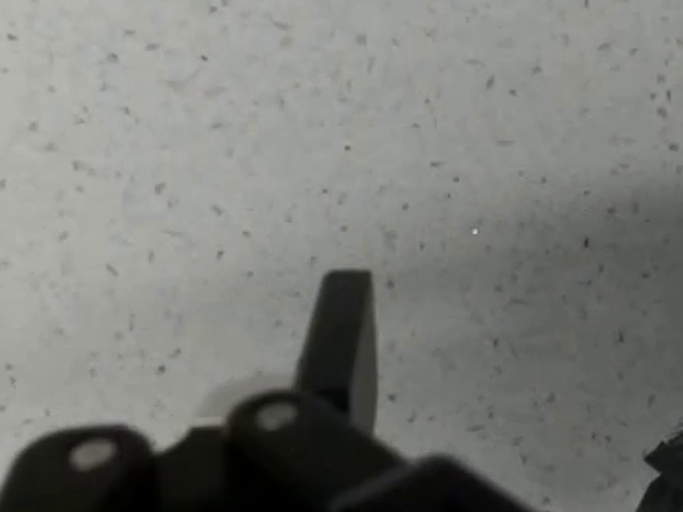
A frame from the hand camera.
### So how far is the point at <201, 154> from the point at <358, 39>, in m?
0.051 m.

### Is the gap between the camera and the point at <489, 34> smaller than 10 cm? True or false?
False.

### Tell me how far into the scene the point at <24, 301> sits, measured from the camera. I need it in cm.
28.9 cm.

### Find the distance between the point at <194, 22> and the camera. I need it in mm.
266 mm.

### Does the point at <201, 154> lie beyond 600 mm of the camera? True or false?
False.

